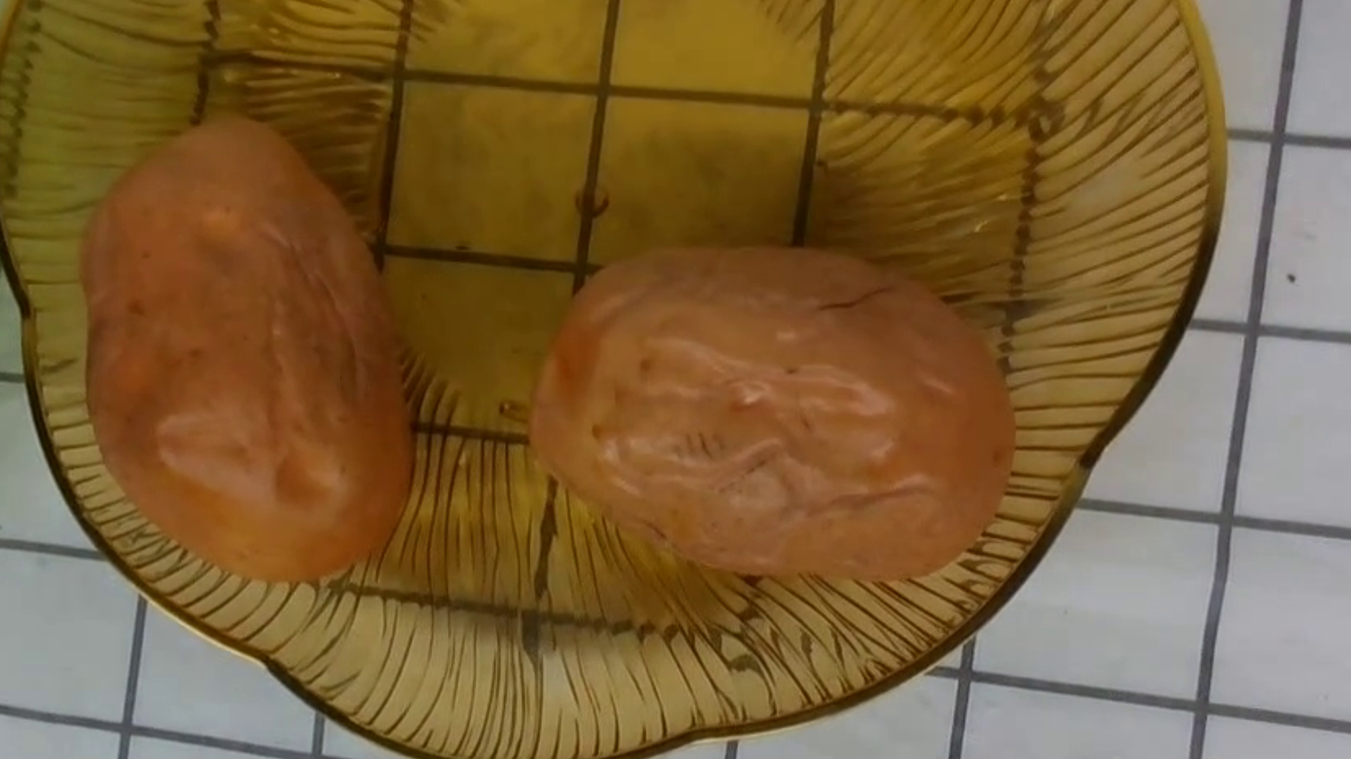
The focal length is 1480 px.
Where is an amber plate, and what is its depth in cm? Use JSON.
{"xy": [952, 123], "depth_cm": 32.0}
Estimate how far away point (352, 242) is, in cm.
30.3
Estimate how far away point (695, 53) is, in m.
0.33
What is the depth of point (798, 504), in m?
0.27
